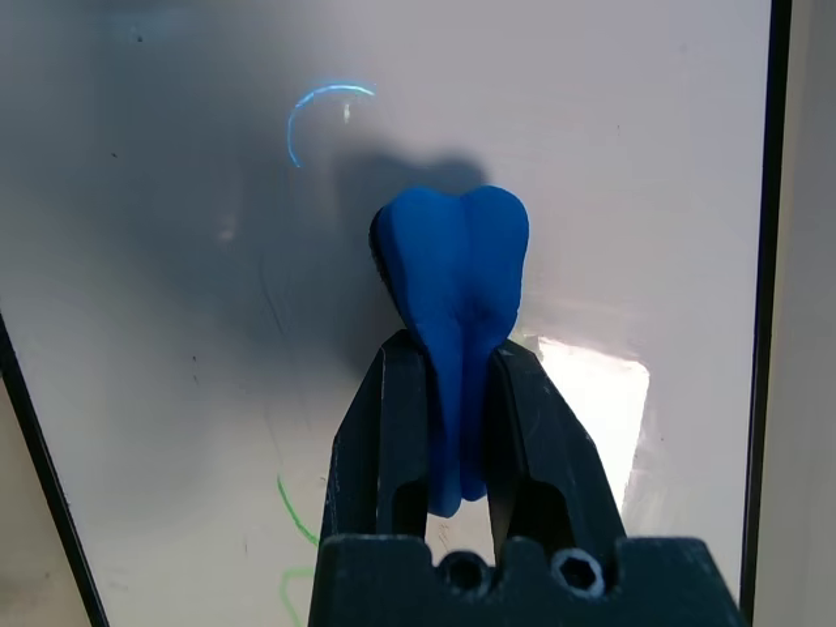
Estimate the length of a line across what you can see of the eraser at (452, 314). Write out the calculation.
Physical span ~ 7.0 cm
Edges: (448, 193), (459, 502)
Span in pixels = sqrt((459 - 448)**2 + (502 - 193)**2) = 309 px
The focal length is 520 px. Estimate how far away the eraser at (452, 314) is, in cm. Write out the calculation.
Depth = focal length * physical span / span in pixels = 520 * 7.0 / 309 = 11.8 cm
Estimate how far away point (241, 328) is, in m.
0.14
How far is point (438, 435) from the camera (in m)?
0.11
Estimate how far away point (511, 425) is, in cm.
9.0
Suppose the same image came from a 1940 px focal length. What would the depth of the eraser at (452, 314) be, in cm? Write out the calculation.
Depth = focal length * physical span / span in pixels = 1940 * 7.0 / 309 = 43.9 cm
